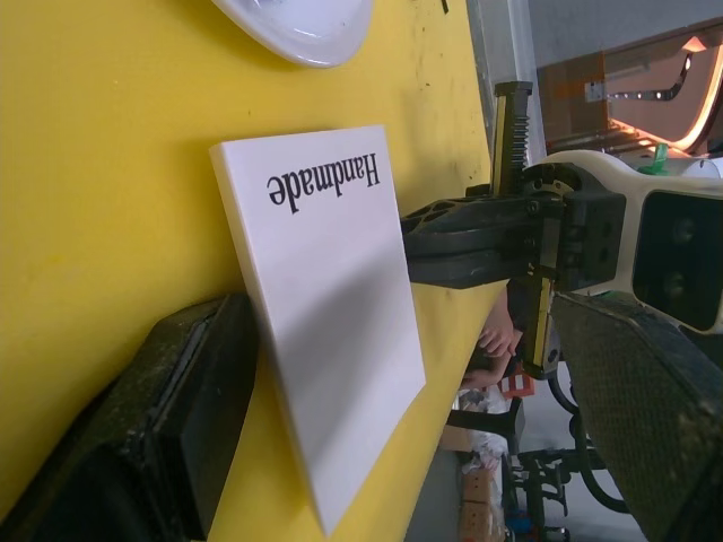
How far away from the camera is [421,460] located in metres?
0.186

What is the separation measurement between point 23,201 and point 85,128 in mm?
15

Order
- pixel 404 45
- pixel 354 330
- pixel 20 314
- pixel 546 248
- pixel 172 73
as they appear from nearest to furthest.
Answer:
pixel 20 314
pixel 172 73
pixel 354 330
pixel 546 248
pixel 404 45

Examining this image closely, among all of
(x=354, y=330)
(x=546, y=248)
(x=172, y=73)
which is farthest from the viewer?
(x=546, y=248)

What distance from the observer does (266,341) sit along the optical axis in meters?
0.086

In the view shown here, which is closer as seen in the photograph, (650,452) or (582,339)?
(650,452)

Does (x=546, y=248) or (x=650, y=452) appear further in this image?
(x=546, y=248)

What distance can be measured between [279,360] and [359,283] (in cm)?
3.5

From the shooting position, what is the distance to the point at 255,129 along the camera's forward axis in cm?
10.3

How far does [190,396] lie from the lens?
0.060 metres

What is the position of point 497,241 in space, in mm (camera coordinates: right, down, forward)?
(49, -10, 160)

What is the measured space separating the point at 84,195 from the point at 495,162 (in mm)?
157

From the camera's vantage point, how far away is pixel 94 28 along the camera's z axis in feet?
0.232

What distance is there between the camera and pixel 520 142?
0.179 meters

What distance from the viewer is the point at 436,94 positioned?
0.820 ft

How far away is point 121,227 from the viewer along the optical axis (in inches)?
2.83

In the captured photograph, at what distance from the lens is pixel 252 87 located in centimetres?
10.4

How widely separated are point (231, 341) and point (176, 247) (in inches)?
0.82

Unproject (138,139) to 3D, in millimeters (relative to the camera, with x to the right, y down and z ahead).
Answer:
(-38, -22, 76)

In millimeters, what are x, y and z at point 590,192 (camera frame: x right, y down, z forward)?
(84, -28, 162)

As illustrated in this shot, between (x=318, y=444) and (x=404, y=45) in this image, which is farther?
(x=404, y=45)

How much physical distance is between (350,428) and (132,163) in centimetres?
7.5

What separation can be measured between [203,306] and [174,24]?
5.4 cm
